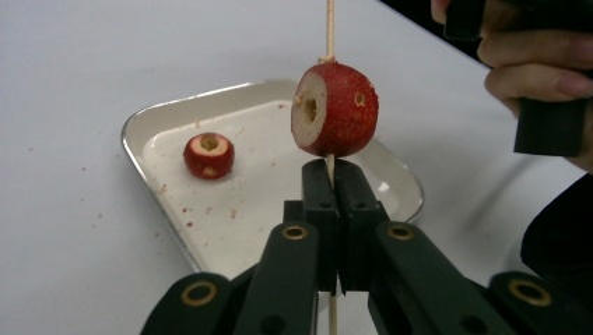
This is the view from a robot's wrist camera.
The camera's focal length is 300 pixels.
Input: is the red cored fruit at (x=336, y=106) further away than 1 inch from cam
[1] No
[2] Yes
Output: 2
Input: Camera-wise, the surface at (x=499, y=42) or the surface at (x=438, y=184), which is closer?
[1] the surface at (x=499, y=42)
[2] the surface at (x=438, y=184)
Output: 1
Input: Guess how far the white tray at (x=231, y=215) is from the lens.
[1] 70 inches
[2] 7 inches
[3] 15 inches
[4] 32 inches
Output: 2
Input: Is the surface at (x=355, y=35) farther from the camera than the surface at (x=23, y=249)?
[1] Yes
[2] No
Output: 1
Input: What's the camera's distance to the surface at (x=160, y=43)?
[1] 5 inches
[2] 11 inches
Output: 2
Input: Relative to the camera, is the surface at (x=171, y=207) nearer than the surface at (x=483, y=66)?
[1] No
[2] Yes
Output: 2
